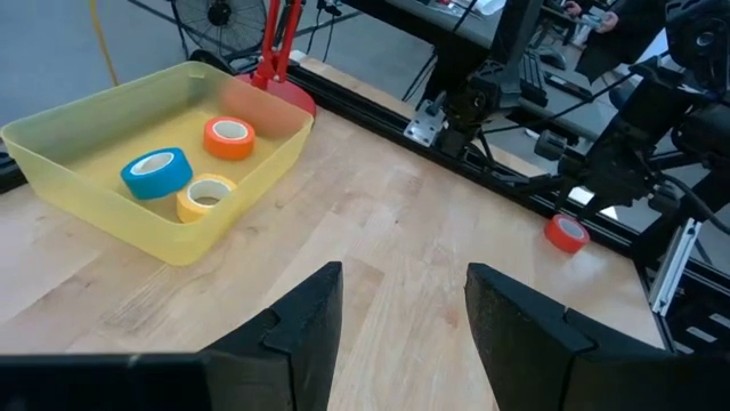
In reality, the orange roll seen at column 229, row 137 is 0.06 m wide.
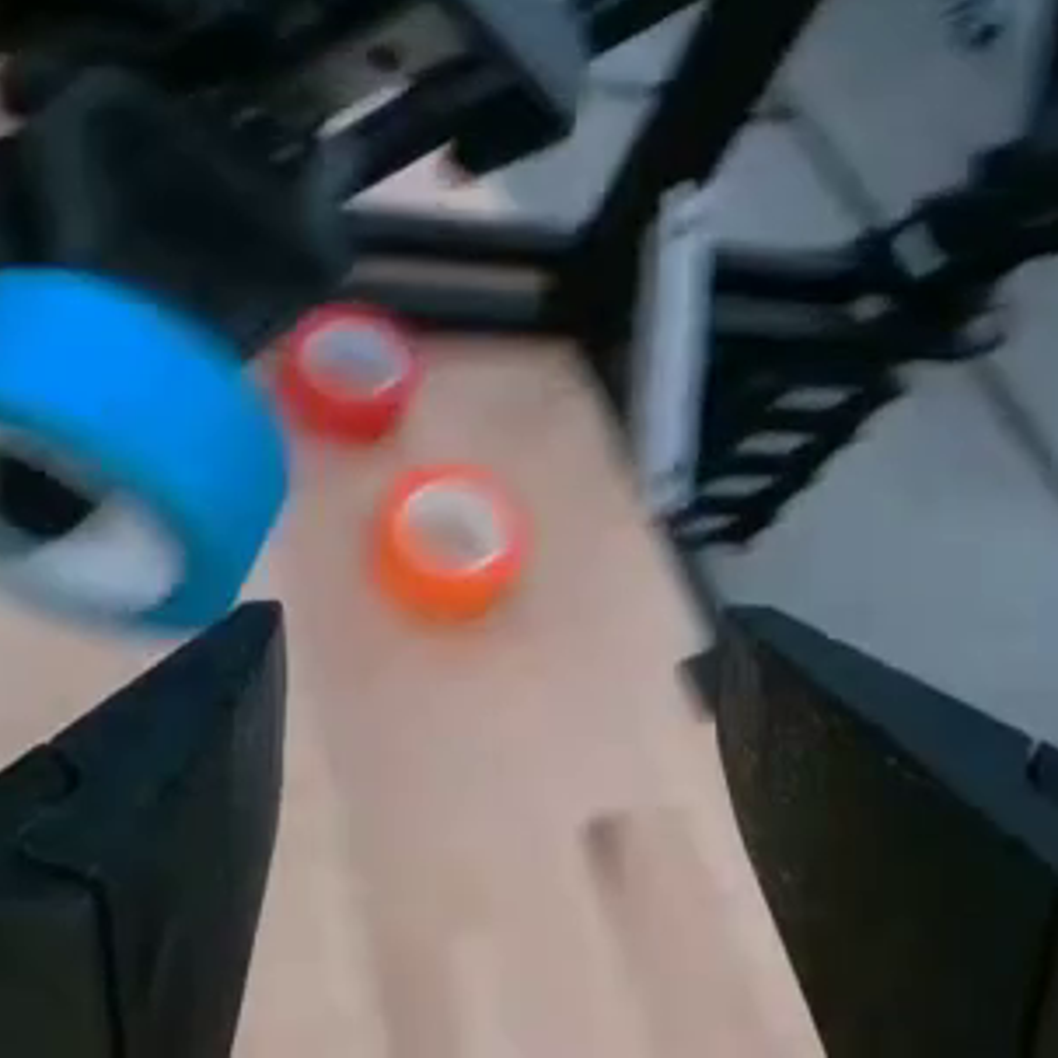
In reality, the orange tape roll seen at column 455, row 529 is 0.06 m wide.
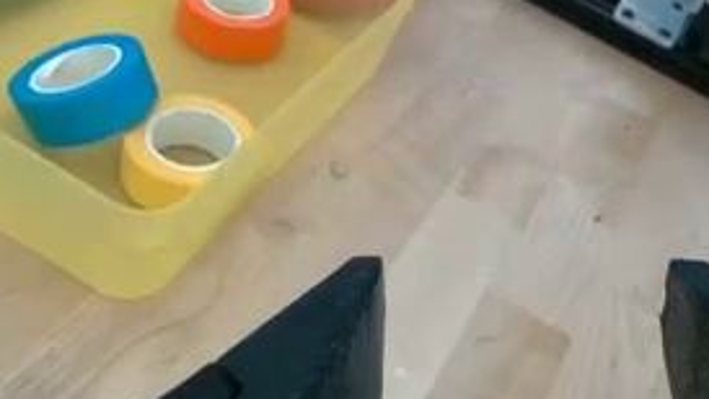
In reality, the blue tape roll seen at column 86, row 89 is 0.06 m wide.
